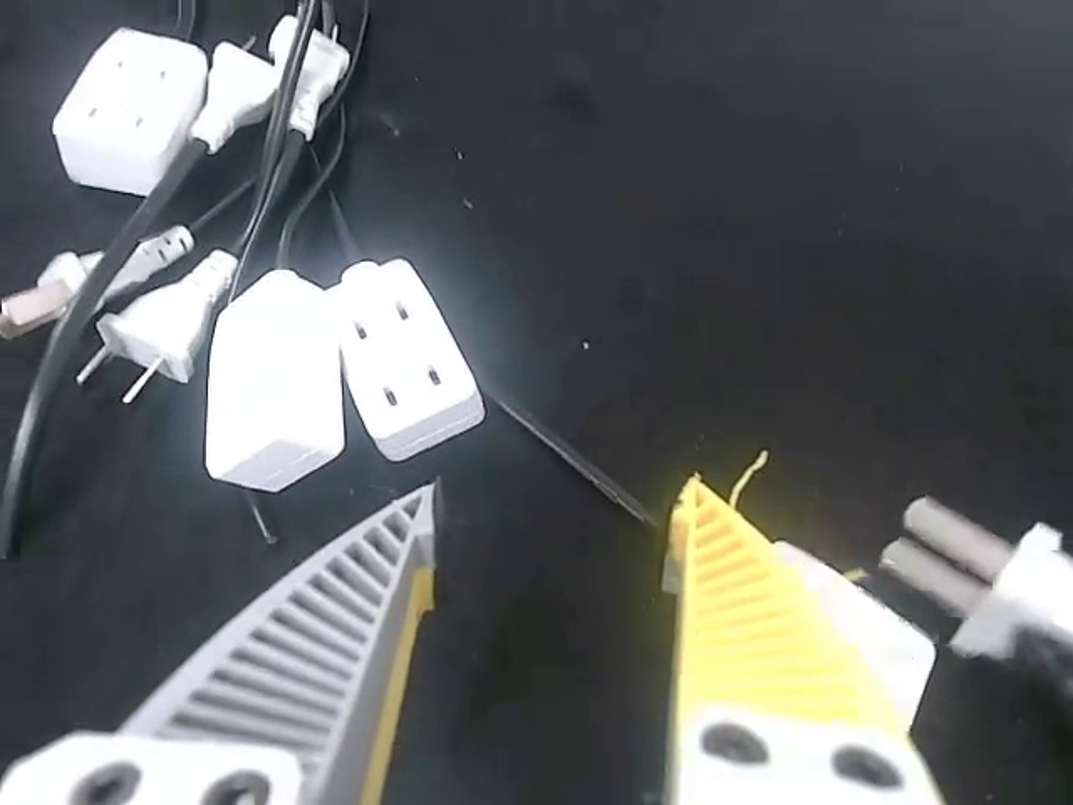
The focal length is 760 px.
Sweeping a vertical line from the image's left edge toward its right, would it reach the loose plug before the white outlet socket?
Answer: yes
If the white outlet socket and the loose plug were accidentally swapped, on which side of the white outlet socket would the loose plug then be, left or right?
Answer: right
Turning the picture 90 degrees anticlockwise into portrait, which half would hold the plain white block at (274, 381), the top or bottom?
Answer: bottom
